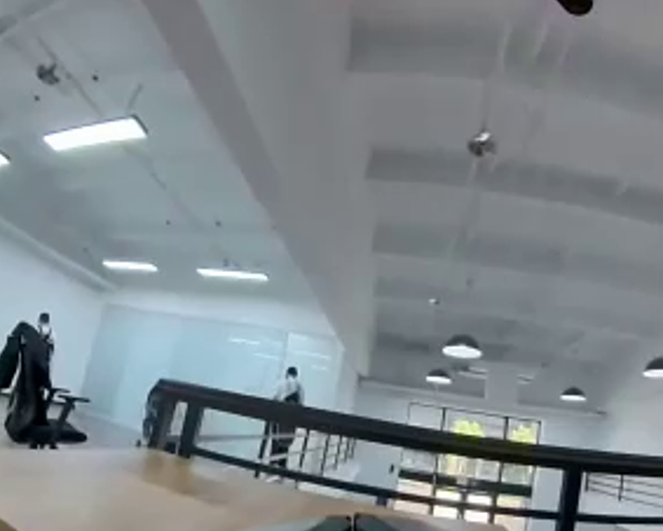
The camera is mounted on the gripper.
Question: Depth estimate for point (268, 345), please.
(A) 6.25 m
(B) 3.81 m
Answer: (A) 6.25 m

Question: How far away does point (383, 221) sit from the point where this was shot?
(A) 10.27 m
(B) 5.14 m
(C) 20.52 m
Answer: (B) 5.14 m

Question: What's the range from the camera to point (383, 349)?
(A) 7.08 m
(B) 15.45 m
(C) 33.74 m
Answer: (A) 7.08 m

